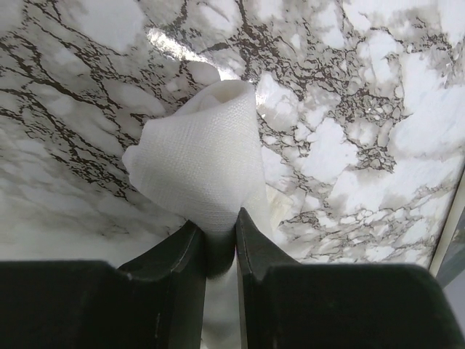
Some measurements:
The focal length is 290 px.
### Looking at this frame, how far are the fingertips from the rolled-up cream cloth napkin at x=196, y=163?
~1.8 in

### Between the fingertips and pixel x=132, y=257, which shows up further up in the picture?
the fingertips

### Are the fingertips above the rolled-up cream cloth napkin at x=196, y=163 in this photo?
no

